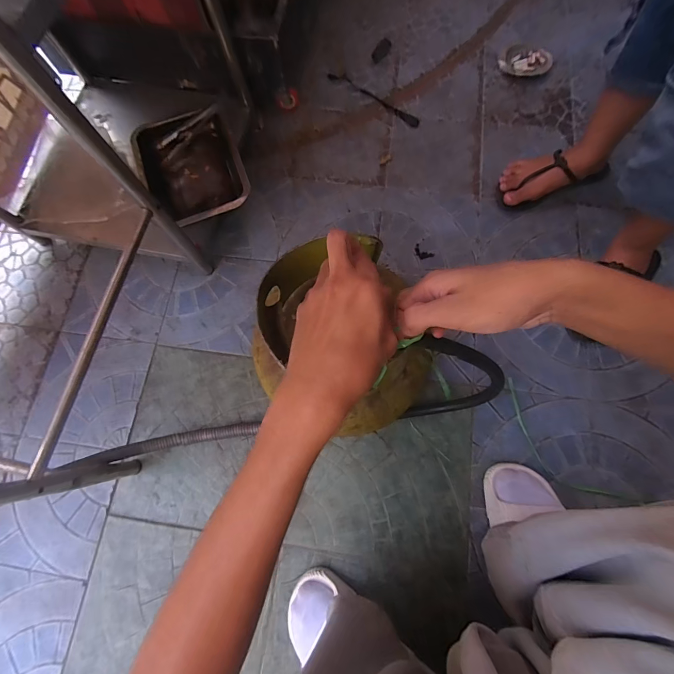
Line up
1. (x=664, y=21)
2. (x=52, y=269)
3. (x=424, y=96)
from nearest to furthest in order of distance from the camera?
(x=664, y=21)
(x=52, y=269)
(x=424, y=96)

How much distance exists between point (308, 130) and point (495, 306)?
70.3 cm

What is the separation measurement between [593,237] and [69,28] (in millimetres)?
1102

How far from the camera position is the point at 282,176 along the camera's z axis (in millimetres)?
737

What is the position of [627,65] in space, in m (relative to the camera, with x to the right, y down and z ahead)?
(0.417, -0.389, 0.489)

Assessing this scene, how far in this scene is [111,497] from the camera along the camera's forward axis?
0.580 meters

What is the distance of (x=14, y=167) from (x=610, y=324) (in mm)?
976

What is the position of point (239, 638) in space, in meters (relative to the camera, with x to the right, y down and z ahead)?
(-0.064, 0.199, 0.225)

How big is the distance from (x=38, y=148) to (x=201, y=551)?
0.835m

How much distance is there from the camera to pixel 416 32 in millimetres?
822

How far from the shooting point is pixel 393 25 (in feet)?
2.734

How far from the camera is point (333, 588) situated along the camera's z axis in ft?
1.664

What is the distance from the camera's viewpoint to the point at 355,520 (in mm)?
558

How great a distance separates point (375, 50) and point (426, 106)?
18.6 cm

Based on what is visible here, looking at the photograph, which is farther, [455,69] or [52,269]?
[455,69]

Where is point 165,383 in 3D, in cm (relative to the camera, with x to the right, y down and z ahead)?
(-31.6, 8.6, 63.0)

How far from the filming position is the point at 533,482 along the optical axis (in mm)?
533

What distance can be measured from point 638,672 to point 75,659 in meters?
0.732

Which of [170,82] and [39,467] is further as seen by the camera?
[170,82]

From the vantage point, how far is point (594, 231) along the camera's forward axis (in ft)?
2.177

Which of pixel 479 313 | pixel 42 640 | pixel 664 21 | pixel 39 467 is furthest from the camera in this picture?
pixel 42 640

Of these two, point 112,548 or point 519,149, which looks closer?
point 112,548

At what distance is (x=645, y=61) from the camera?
1.542ft
